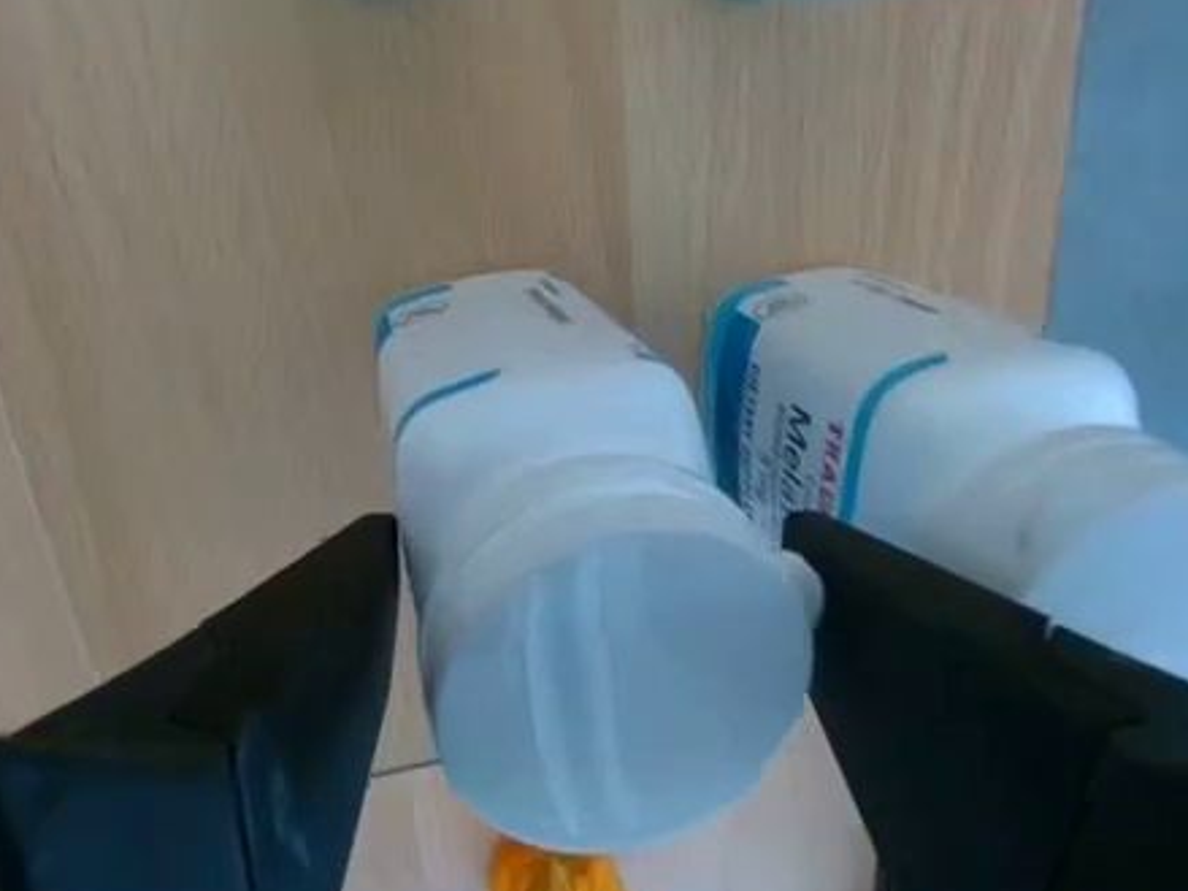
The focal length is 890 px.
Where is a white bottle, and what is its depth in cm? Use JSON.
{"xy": [913, 421], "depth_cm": 10.9}
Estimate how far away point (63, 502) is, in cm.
15.6
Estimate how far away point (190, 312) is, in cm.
14.8
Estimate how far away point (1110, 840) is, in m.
0.057
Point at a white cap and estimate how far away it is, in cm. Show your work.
Pixel: (618, 635)
Opposite edges: (485, 819), (738, 513)
Apparent size = sqrt((738 - 485)^2 + (819 - 513)^2) = 397 px
Physical size ≈ 3.8 cm
Depth = focal length * physical size / apparent size = 890 * 3.8 / 397 = 8.5 cm
